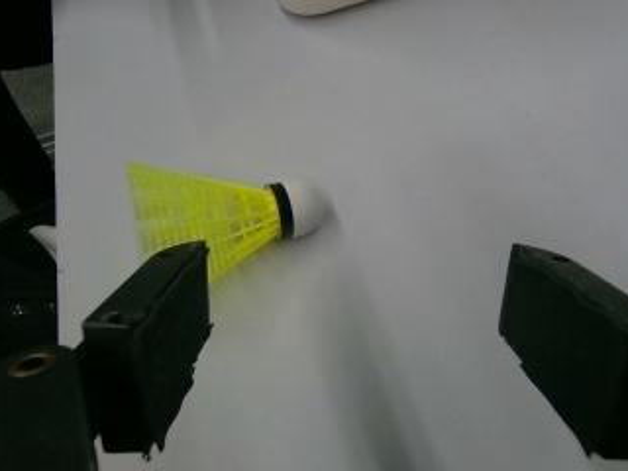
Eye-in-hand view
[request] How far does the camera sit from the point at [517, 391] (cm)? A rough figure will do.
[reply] 16 cm.
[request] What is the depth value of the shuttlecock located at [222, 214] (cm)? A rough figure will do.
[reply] 18 cm.
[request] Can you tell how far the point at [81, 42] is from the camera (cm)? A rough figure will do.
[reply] 31 cm.
